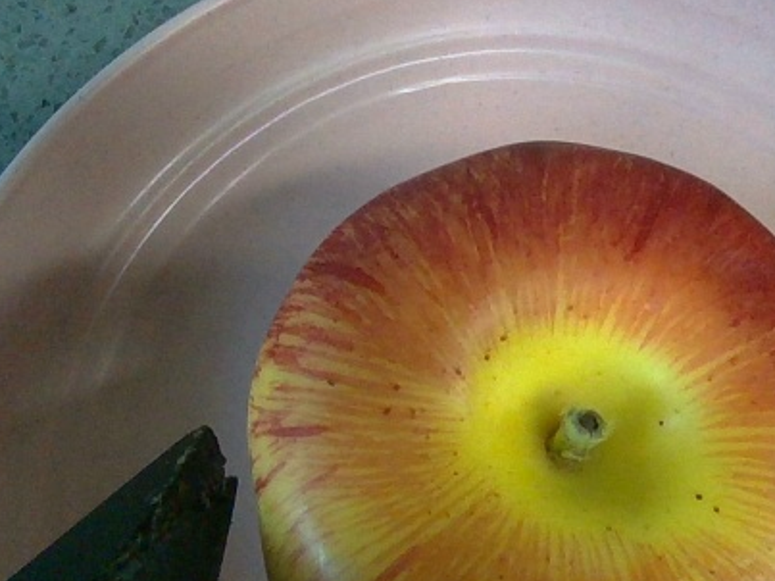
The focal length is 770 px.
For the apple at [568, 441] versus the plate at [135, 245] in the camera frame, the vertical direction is down.
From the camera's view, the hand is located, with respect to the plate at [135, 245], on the right.
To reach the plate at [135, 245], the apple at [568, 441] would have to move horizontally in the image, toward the left.
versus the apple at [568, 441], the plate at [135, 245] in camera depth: farther
